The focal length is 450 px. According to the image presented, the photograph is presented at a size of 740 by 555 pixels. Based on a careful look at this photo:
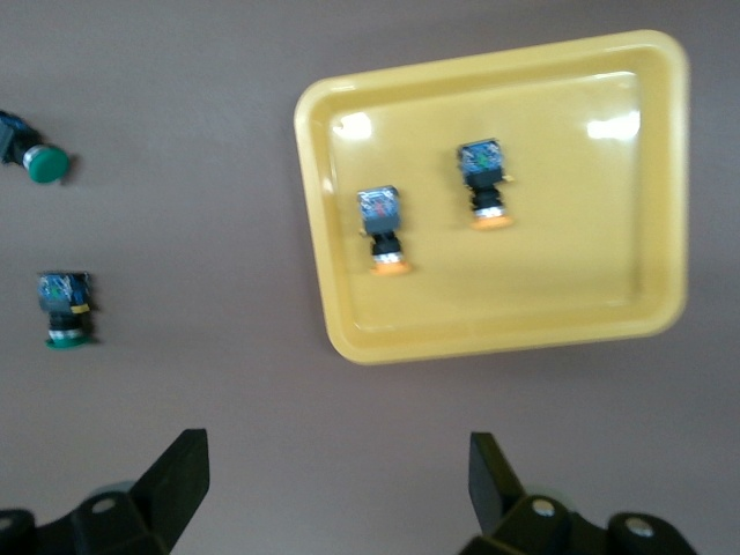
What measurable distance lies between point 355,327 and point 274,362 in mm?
97

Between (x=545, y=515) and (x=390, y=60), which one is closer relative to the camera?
(x=545, y=515)

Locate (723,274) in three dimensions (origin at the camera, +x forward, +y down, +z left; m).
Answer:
(0.428, -0.005, -0.338)

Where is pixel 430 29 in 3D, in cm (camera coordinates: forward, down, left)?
(40.1, -22.6, -5.2)

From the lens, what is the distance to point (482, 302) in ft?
1.478

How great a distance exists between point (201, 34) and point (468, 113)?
260mm

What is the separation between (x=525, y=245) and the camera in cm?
43.6

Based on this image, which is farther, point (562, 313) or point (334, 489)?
point (334, 489)

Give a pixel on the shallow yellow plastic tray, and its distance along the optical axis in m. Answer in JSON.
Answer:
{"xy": [659, 184], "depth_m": 0.403}

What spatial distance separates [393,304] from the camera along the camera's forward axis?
0.456 meters

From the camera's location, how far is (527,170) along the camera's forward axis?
42.1 cm

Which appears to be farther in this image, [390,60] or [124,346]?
[124,346]

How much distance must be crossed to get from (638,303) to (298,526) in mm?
444

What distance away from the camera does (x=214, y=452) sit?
505 millimetres

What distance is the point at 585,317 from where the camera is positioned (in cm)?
43.9

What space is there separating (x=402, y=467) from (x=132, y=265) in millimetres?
363

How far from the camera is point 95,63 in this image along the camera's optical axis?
42.5 centimetres

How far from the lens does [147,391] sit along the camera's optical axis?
0.495 metres
